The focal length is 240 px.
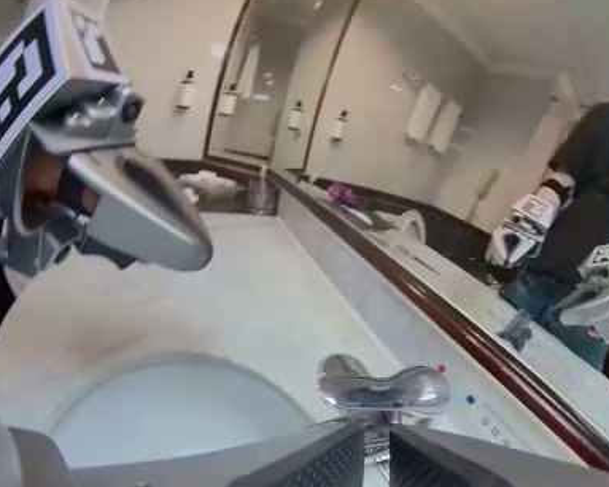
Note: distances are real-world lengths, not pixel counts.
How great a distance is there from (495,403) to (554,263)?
0.580 metres

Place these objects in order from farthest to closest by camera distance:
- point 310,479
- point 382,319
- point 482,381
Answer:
point 382,319 → point 482,381 → point 310,479

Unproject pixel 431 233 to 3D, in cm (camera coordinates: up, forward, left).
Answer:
(11.2, 167.8, -94.9)

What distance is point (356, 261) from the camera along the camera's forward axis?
1.369 ft

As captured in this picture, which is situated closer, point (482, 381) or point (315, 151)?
point (482, 381)

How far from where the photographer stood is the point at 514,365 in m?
0.152

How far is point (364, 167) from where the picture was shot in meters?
1.501

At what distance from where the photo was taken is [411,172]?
158.4 cm

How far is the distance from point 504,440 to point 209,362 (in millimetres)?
362

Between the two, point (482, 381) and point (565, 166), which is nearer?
point (482, 381)

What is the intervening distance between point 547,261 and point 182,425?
0.862 m

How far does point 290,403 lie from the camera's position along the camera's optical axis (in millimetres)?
238

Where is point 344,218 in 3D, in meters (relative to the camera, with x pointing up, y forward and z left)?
(0.049, 0.477, -0.076)

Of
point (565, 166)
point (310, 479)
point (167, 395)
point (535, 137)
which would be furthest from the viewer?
point (535, 137)

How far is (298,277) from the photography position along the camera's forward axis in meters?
0.507

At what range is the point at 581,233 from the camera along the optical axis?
1.248 feet

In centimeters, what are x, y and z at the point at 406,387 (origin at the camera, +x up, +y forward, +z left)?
(-11.0, 15.0, -7.4)

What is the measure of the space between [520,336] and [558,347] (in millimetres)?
359

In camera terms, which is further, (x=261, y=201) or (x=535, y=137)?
(x=535, y=137)

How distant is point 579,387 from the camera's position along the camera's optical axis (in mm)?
232

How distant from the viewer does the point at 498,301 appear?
564 millimetres

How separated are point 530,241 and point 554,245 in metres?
0.238

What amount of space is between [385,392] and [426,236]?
69.89 inches
